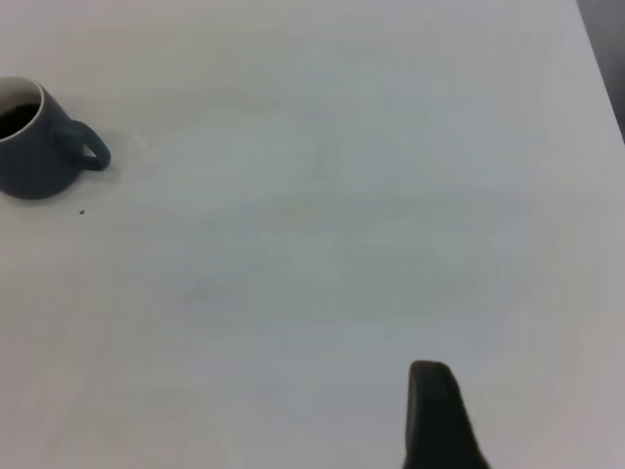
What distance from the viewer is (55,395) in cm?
41.8

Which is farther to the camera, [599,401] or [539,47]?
[539,47]

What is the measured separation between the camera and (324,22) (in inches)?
23.14

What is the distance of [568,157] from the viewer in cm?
50.6

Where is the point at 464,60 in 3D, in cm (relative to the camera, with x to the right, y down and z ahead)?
(14.7, -16.8, 56.0)

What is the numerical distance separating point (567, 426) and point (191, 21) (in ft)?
1.592

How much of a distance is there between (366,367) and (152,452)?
0.155 meters

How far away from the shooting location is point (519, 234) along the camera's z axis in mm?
471

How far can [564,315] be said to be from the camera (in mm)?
438

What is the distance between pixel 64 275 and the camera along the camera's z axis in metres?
0.464

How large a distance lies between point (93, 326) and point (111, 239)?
2.90 inches

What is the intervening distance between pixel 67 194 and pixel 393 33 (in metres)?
0.336

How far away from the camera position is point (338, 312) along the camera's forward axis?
1.453 feet

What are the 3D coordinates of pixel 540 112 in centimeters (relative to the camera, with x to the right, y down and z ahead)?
(20.6, -11.2, 53.0)

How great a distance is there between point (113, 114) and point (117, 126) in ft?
0.047

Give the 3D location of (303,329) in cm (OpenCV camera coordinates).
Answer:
(-0.3, 6.6, 43.7)

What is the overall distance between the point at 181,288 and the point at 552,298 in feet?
0.914

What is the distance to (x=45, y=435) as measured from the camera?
40.5 centimetres

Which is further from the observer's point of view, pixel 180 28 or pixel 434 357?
pixel 180 28

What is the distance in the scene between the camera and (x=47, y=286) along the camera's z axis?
18.09 inches

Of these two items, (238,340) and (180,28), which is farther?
(180,28)
